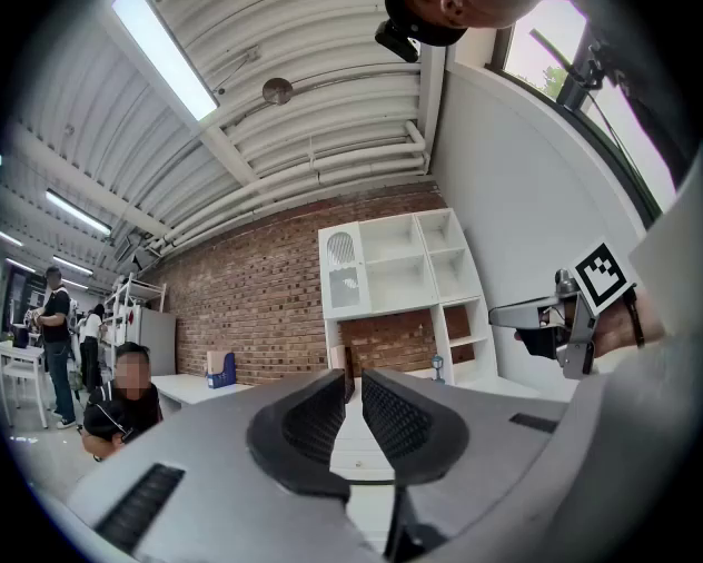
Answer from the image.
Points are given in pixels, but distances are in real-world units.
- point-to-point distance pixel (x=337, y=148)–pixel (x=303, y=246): 107.5 cm.
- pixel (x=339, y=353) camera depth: 98.5 cm.
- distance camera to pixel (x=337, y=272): 107.5 cm.
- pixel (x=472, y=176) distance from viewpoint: 94.6 cm.
